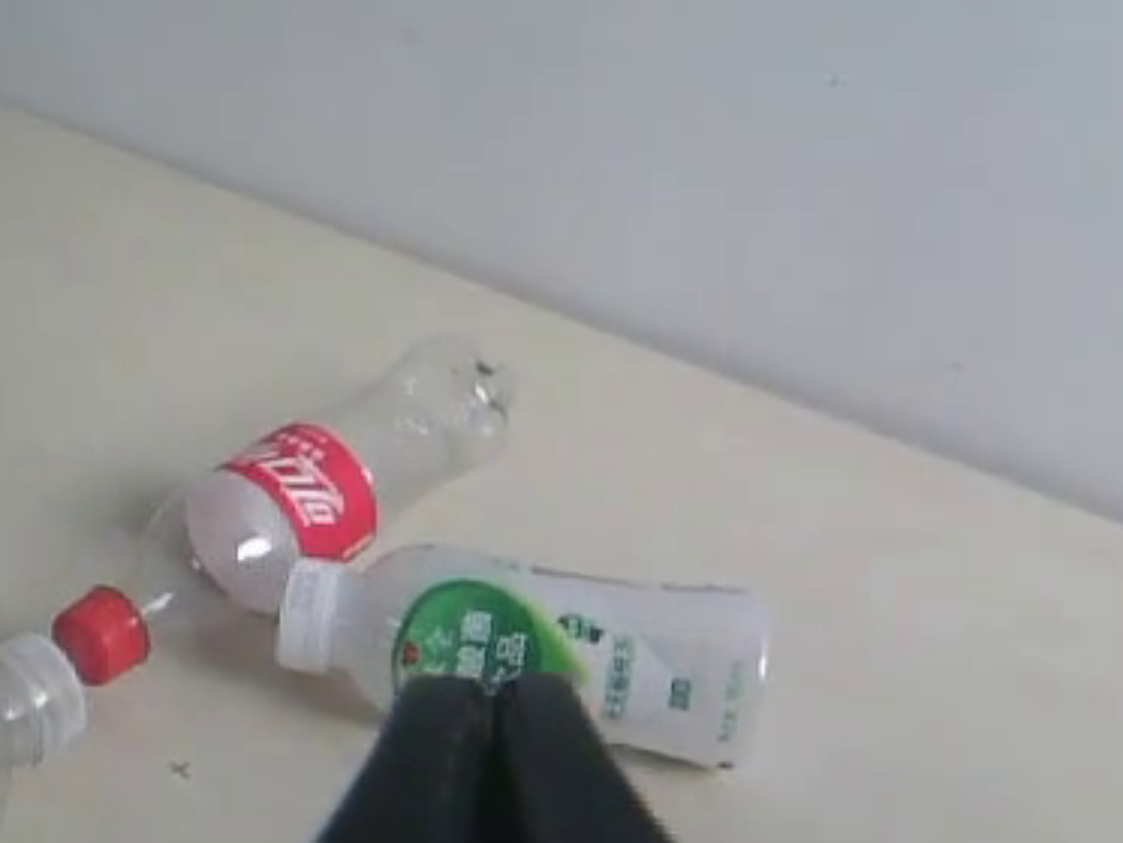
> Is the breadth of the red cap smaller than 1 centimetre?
no
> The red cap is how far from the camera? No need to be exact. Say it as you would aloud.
fifty-two centimetres
